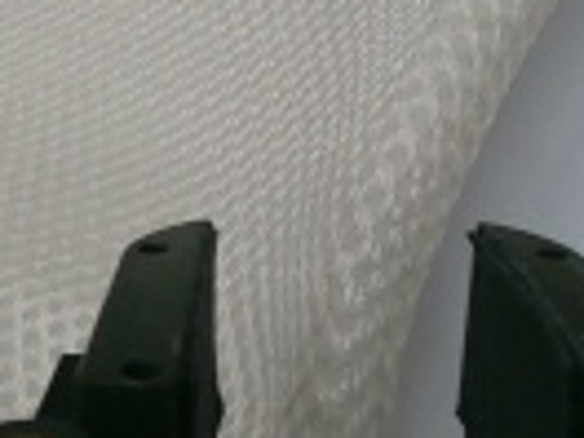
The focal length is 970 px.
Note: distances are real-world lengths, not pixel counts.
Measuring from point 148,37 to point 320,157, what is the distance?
0.159ft

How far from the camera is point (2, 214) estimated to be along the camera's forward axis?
0.563 feet

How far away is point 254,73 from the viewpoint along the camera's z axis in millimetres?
182

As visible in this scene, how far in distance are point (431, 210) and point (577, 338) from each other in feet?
0.14

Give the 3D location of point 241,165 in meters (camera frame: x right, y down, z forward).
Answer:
(-0.009, -0.009, 0.171)

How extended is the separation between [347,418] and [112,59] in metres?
0.11

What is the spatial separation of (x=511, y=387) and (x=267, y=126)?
9.5 cm

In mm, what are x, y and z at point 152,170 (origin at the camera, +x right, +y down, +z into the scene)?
(-25, -9, 174)

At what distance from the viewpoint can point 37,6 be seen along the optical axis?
0.20 m

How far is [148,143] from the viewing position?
0.18 metres

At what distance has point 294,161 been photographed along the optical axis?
16.8 cm

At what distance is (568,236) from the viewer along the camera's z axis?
0.15 metres

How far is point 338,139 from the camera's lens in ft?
0.55

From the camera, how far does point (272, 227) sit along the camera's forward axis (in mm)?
162

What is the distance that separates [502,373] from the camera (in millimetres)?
90

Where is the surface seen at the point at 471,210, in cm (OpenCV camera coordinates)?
(2.9, -0.1, 15.6)

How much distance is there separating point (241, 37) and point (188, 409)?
12.1 centimetres
